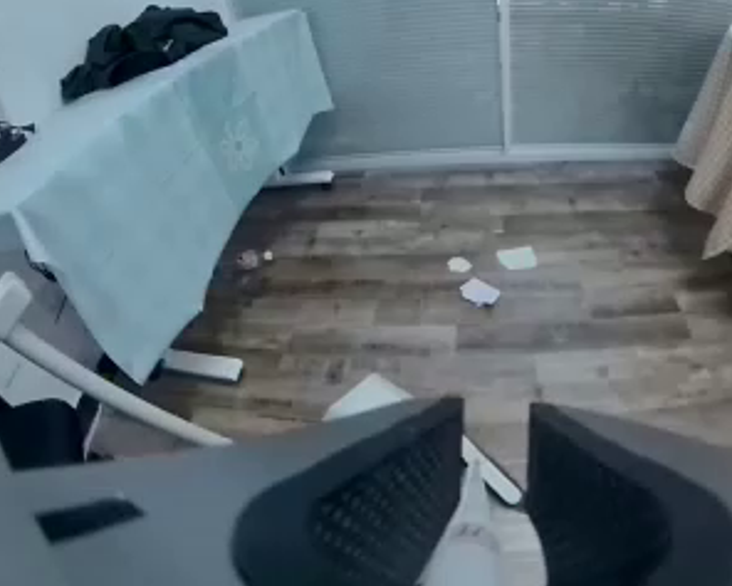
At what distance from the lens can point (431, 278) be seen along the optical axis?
1232mm

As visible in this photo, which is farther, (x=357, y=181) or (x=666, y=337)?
(x=357, y=181)

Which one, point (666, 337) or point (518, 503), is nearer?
point (518, 503)

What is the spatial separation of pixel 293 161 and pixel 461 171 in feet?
2.79

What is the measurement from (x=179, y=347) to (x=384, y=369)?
74.7 centimetres

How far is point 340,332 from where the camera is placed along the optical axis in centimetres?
120.5

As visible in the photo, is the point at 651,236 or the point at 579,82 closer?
the point at 651,236

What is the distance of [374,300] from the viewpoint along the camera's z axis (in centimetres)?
124.7

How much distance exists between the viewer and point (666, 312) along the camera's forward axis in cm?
87.0

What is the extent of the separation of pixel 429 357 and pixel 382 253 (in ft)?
1.52

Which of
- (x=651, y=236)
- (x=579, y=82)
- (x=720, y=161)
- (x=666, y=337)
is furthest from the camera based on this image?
(x=579, y=82)

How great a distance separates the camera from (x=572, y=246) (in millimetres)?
1133

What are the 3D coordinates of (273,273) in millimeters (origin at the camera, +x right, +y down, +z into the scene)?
(-344, -68, 1459)

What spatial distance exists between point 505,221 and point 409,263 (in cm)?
39.5

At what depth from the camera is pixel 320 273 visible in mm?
1395

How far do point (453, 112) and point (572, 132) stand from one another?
1.785ft

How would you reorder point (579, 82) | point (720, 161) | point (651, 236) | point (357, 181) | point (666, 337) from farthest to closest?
point (357, 181) → point (579, 82) → point (651, 236) → point (666, 337) → point (720, 161)

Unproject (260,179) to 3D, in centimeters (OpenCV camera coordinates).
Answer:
(-34.3, -34.4, 119.1)

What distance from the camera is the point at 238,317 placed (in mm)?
1368

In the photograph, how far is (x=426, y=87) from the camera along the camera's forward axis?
138.1 cm

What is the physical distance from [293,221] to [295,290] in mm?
398

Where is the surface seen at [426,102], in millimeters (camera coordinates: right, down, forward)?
(219, -795, 1435)

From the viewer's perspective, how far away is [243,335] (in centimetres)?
131.2
